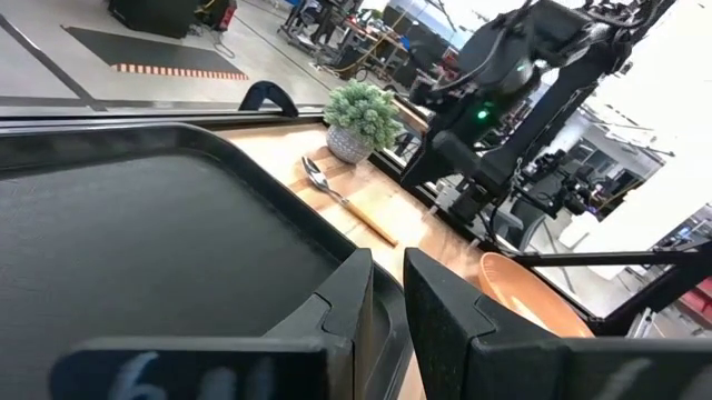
Which side should I shove the tray @ (161, 245) from, left or right, so it slides out of the frame across the closer side edge? Right
To extend this photo's scene beyond the gripper, continuing away from the spoon @ (317, 178), should I add canvas on the right or left edge? Right
